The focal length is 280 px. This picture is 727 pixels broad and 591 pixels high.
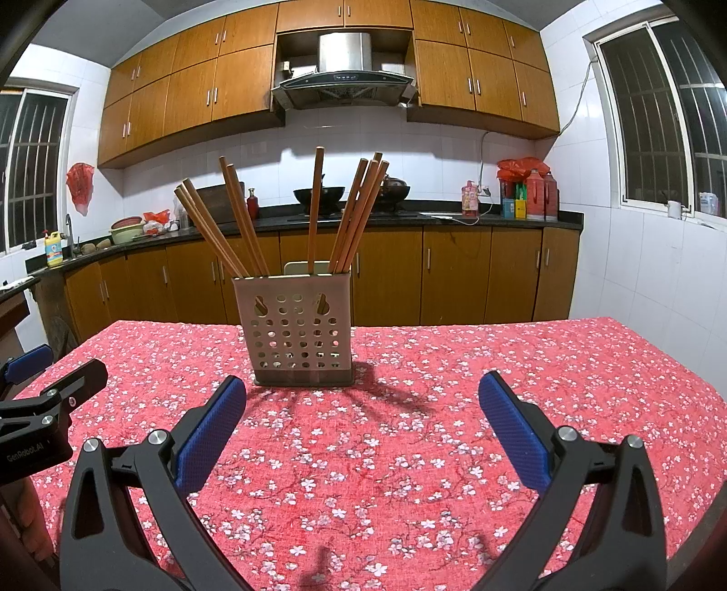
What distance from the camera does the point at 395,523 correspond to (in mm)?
155

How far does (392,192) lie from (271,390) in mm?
1435

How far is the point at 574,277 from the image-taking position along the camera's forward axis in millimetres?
1525

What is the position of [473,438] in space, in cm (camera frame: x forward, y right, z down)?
(23.3, 10.8, 13.9)

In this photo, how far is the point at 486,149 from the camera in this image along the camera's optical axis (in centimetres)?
178.6

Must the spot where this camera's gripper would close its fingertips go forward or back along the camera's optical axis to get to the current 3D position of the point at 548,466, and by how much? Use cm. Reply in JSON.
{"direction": "back", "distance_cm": 7.5}

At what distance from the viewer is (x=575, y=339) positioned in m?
0.403

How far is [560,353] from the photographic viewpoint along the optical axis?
0.366 m

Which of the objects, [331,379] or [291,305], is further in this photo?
[331,379]

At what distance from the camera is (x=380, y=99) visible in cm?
155.3

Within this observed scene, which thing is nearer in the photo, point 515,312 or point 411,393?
point 411,393

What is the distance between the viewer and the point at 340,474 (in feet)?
0.664

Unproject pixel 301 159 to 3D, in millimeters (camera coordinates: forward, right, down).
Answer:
(1771, -426, -951)

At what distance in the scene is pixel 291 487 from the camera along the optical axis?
18.7cm

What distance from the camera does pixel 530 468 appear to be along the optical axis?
6.0cm

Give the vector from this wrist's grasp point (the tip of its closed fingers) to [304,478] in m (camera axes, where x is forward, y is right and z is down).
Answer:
(0.067, -0.050, 0.118)

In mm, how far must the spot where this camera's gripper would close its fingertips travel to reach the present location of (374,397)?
197

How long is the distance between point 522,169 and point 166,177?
9.002 feet

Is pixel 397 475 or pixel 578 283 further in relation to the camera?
pixel 578 283

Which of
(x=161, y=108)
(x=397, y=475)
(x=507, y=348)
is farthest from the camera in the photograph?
(x=161, y=108)

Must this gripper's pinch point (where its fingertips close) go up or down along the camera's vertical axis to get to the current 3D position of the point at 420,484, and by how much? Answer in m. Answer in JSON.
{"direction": "down", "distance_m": 0.119}

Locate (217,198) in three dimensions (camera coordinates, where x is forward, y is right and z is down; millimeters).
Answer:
(1764, -1059, -702)

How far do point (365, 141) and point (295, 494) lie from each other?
200.4 centimetres

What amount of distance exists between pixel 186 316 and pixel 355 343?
1517 millimetres

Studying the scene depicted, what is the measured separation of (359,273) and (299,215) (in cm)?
67.2

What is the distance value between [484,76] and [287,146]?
1.455m

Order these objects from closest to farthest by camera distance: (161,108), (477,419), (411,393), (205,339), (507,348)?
1. (477,419)
2. (411,393)
3. (507,348)
4. (205,339)
5. (161,108)
